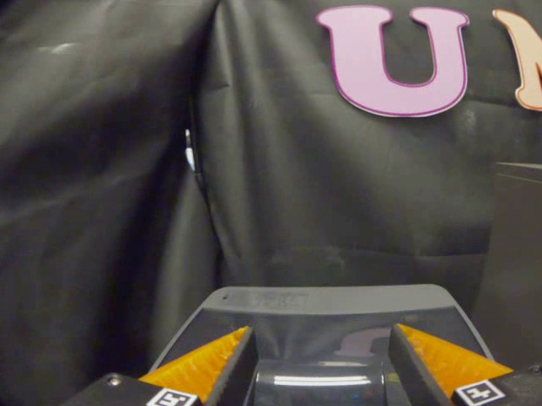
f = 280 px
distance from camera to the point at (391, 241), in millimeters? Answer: 284 millimeters
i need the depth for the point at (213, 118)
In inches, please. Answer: 12.3 inches
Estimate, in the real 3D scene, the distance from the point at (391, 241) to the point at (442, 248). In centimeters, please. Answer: 6.4 centimeters
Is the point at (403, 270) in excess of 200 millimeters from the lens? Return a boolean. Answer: True
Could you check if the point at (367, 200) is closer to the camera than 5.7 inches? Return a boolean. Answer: False
